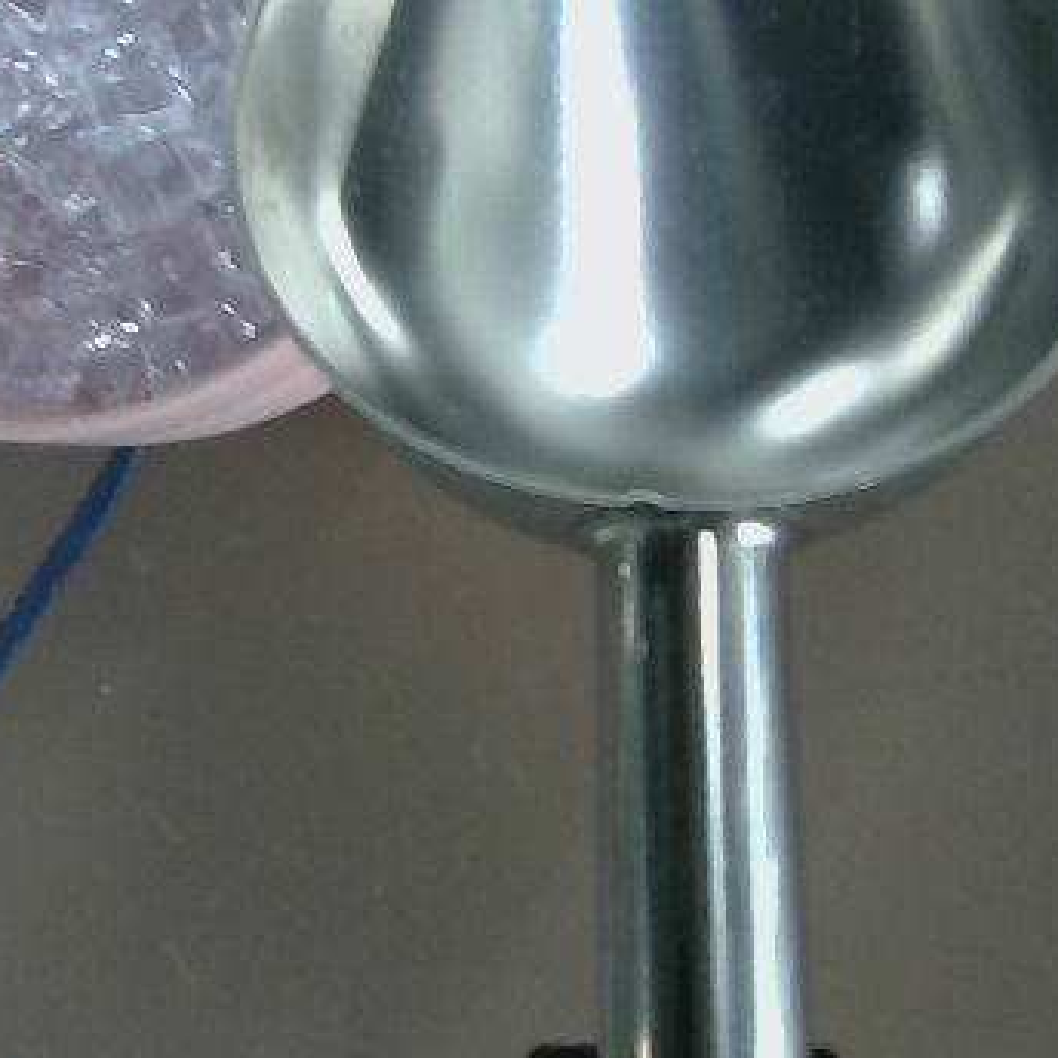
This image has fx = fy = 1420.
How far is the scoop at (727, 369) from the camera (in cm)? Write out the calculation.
Real size ≈ 7.6 cm
Opposite edges: (327, 369), (1053, 369)
Size in the image = 1053 - 327 = 726 px
Distance = focal length × real size / size in the image = 1420 × 7.6 / 726 = 14.9 cm
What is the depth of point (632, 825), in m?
0.11
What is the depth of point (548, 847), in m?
0.34
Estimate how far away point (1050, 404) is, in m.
0.33
